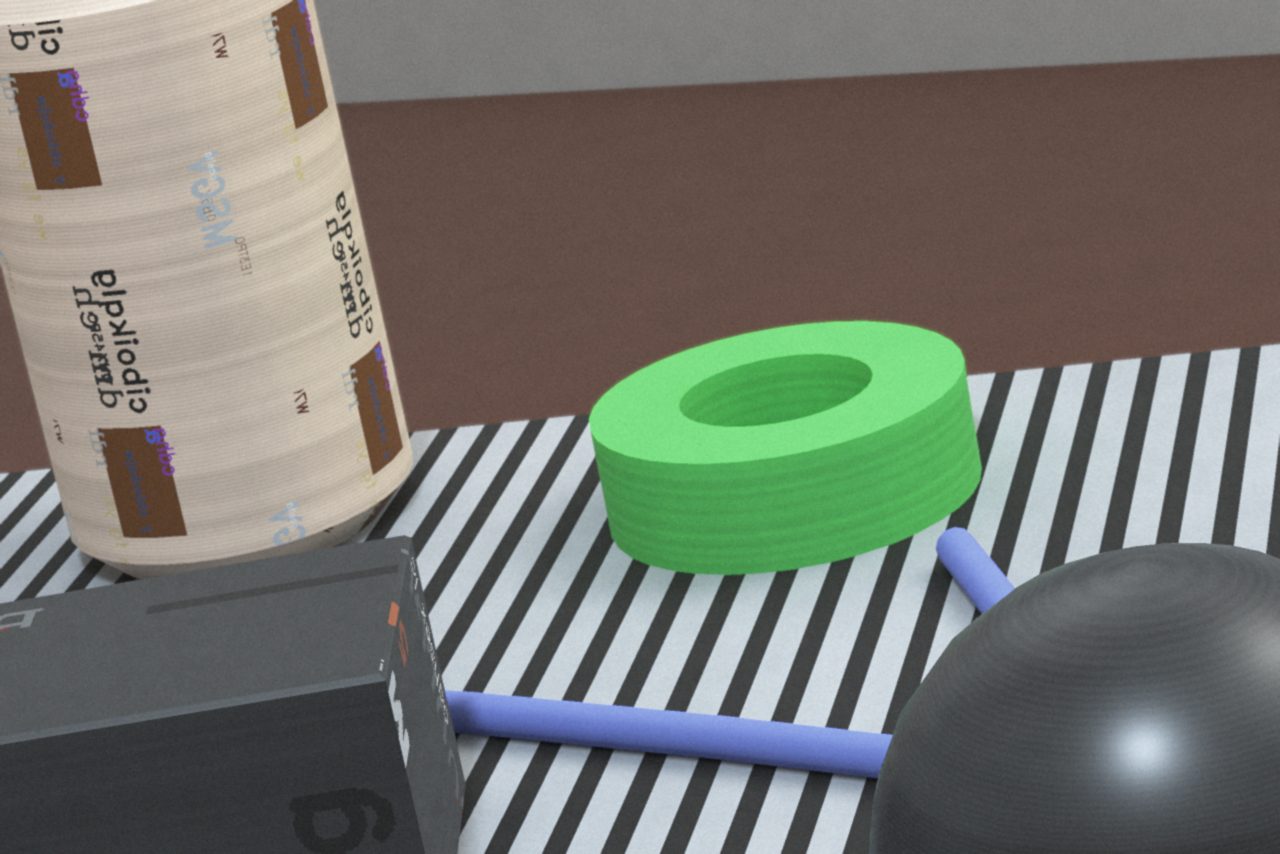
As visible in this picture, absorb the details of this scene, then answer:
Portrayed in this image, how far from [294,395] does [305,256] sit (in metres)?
0.023

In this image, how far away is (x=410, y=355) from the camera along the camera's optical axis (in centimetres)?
310.5

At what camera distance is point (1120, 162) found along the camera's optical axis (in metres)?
3.249

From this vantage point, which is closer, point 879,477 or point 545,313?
point 879,477

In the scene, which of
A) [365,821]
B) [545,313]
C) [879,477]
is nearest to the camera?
[365,821]

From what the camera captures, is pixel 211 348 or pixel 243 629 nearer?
pixel 243 629

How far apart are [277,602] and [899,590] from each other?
111 millimetres

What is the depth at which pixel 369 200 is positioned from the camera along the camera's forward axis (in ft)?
11.763

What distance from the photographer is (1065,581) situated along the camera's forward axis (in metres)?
0.383

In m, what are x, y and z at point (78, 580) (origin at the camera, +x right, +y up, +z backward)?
(-0.096, -0.026, -0.627)

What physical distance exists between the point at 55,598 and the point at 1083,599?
7.13 inches

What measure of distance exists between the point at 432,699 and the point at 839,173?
289.8 centimetres

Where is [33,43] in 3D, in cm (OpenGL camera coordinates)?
(-9.6, 6.1, -57.9)

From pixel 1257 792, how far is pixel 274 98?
0.276 m

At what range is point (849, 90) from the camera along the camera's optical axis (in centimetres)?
364.1

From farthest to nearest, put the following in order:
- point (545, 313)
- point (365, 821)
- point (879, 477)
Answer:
point (545, 313) → point (879, 477) → point (365, 821)

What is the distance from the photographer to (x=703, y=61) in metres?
3.758

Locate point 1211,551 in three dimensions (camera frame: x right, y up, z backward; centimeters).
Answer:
(6.0, -1.3, -38.4)

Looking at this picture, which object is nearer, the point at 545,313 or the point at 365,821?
the point at 365,821

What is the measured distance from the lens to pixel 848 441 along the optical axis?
22.35 inches

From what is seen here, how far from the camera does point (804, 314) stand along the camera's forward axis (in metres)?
3.015

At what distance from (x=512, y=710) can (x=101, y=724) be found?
0.082 meters

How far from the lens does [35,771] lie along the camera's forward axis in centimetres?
46.5
